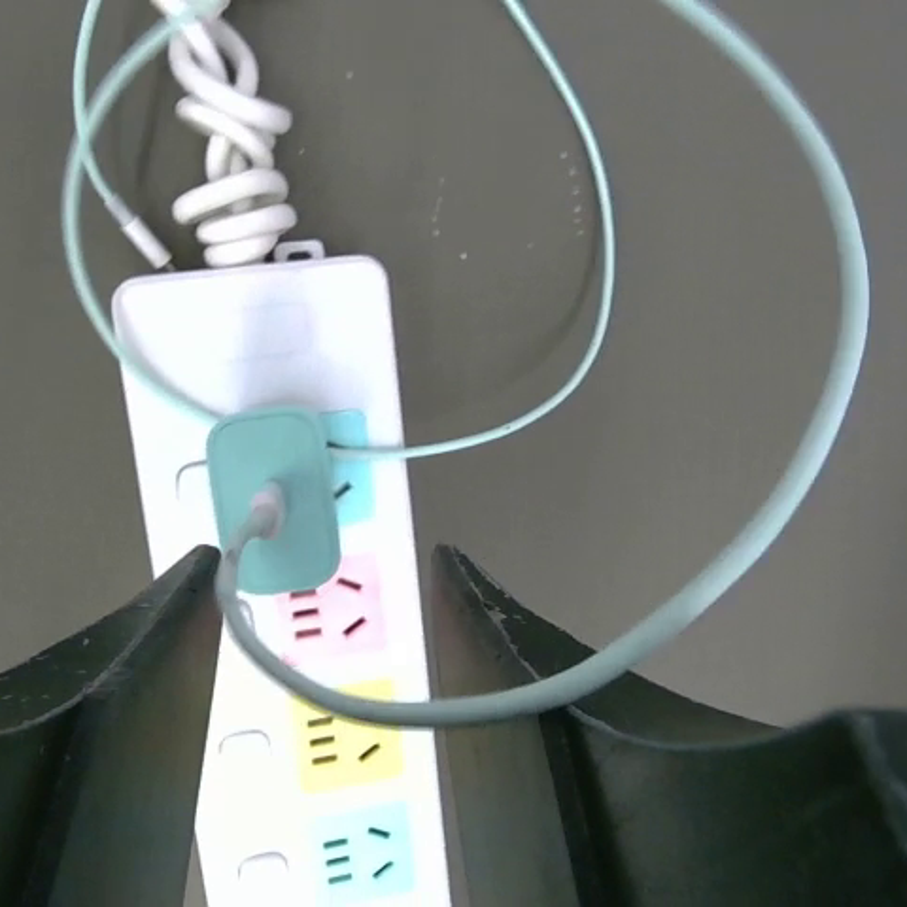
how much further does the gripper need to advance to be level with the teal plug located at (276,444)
0.047 m

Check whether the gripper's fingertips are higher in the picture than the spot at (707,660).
yes

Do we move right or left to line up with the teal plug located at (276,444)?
left

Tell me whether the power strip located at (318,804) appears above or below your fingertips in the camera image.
below

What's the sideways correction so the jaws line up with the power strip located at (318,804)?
left: 0.005 m

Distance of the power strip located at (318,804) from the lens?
0.232 m

